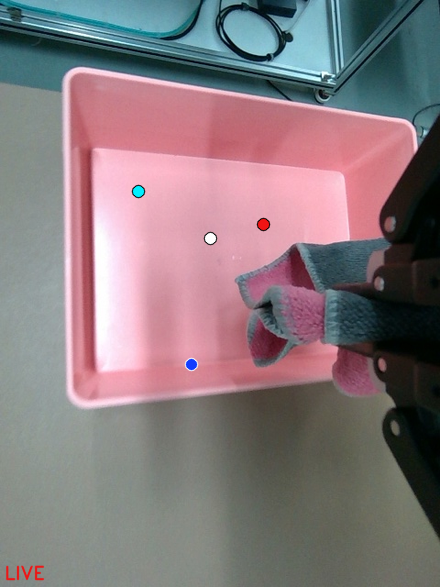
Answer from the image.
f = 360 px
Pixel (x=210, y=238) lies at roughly 37.5 cm from the camera.
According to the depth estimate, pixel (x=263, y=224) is 39.5 cm from the camera.
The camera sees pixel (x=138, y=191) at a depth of 35.9 cm.
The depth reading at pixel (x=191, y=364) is 35.6 cm.
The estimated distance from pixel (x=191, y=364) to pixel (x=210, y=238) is 13.2 cm.
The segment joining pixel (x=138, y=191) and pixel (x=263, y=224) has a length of 13.8 cm.
